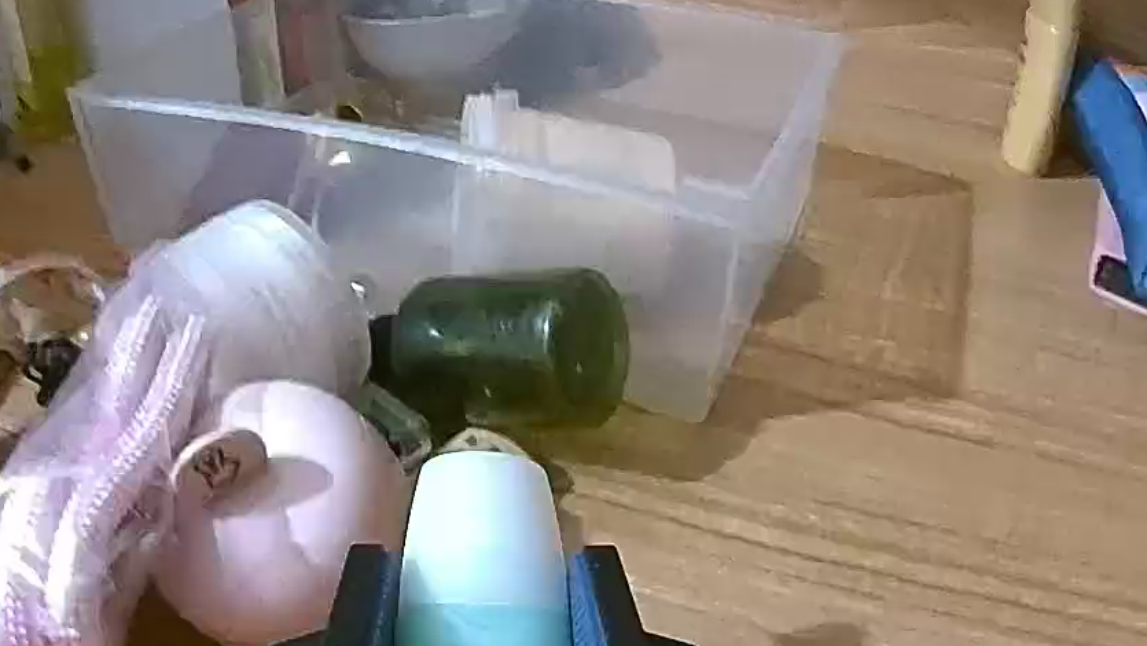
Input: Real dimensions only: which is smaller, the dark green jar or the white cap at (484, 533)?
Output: The white cap.
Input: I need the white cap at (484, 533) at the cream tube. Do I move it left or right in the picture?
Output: Right.
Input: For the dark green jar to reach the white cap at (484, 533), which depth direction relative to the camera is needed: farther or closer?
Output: Closer.
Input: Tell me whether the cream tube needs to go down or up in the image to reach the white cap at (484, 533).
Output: Down.
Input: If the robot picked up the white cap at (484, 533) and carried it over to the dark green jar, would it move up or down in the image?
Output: Up.
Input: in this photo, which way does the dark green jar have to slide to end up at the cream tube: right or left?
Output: Right.
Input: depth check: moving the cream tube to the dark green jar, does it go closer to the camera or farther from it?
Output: Closer.
